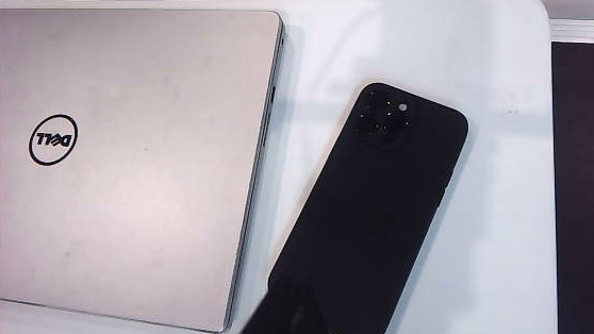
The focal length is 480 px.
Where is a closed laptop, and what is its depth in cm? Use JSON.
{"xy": [124, 174], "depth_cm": 34.6}
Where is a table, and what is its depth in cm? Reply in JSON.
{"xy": [495, 174], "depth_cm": 31.9}
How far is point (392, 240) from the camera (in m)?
0.31
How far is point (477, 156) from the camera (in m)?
0.33
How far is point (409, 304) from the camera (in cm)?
30.0
